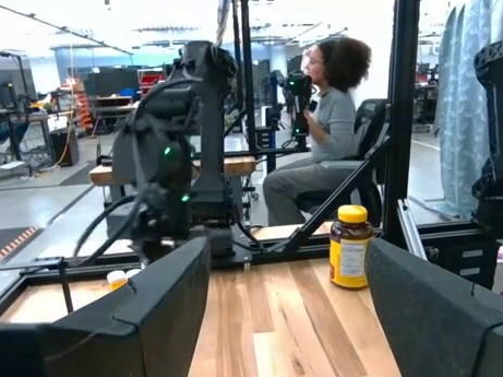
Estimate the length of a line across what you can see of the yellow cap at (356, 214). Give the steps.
Real size ≈ 4.6 cm
Edges: (338, 214), (367, 214)
Apparent size = 367 − 338 = 29 px
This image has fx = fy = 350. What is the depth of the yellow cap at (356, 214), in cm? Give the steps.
Distance from the camera = focal length × real size / apparent size = 350 × 4.6 / 29 = 55.5 cm
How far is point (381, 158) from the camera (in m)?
0.670
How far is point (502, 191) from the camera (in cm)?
72.3
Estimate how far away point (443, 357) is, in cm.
6.9
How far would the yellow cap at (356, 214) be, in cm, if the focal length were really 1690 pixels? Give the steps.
Distance from the camera = focal length × real size / apparent size = 1690 × 4.6 / 29 = 268.1 cm
